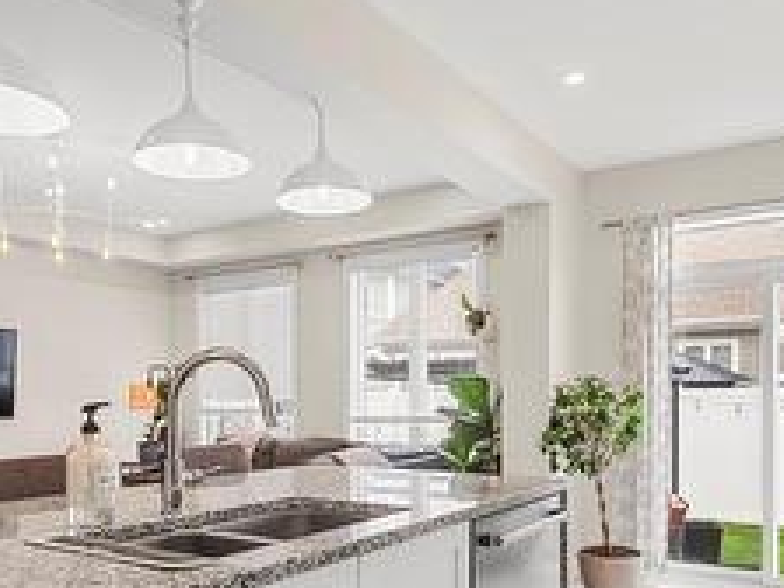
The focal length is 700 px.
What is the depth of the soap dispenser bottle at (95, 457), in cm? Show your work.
Edge pixels: (90, 402), (94, 528)
Actual span ≈ 30.1 cm
Span in pixels = √((94 - 90)² + (528 - 402)²) = 126 px
Distance = focal length × actual span / span in pixels = 700 × 30.1 / 126 = 167.2 cm
